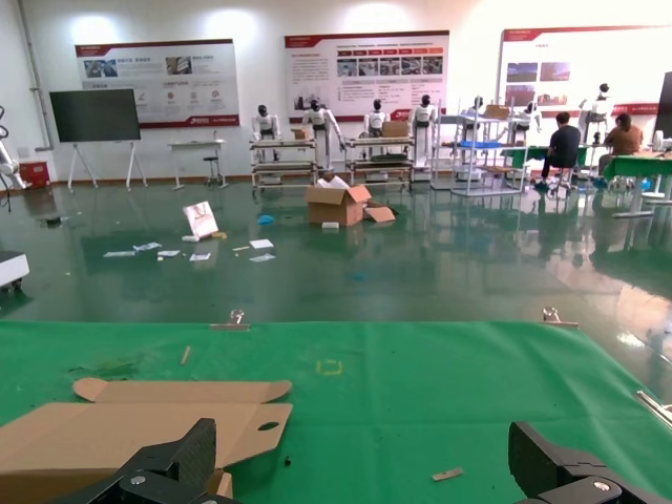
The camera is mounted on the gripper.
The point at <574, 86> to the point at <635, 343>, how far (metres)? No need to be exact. 5.45 m
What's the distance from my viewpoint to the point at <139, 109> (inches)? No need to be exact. 268 in
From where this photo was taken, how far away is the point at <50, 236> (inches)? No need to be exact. 179 in
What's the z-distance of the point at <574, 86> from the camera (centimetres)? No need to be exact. 639 cm
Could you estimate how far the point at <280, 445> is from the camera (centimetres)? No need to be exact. 48 cm
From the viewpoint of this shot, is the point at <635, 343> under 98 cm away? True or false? false
